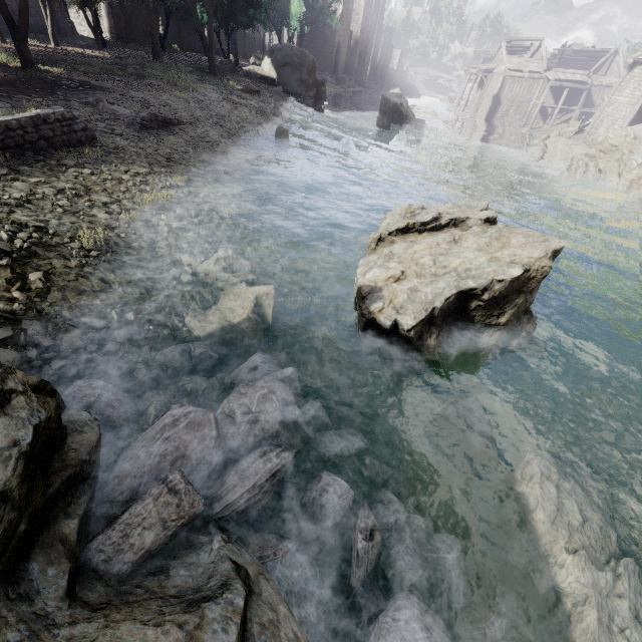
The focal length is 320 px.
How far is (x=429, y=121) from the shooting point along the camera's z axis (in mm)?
35719

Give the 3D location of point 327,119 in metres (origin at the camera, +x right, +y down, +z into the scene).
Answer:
(0.50, -15.39, 24.56)

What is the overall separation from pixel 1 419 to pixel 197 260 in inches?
165

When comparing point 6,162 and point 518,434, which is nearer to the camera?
point 518,434

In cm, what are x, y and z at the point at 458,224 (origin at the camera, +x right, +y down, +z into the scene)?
(267, -187, 621)

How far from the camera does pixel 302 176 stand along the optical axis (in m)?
12.1

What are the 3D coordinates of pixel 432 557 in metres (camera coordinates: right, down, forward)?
(1.15, 2.44, 3.31)

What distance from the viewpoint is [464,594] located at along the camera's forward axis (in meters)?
3.26

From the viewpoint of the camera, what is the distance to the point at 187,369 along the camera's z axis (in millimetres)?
4637

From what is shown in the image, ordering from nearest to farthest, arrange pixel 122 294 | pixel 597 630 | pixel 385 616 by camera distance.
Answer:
pixel 385 616, pixel 597 630, pixel 122 294

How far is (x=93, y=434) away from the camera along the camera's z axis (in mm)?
2979

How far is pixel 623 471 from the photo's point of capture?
489 centimetres

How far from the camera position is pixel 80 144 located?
755cm

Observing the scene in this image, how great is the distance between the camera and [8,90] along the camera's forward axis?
8.48 m

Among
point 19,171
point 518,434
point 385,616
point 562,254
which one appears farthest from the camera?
point 562,254

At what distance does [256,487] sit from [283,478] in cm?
58

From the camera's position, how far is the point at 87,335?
407 cm

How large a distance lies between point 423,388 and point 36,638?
524 cm

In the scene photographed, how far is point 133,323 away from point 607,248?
17380mm

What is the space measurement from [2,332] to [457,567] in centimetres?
553

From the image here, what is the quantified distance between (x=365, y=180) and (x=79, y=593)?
15108 millimetres

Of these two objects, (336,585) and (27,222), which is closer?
(336,585)
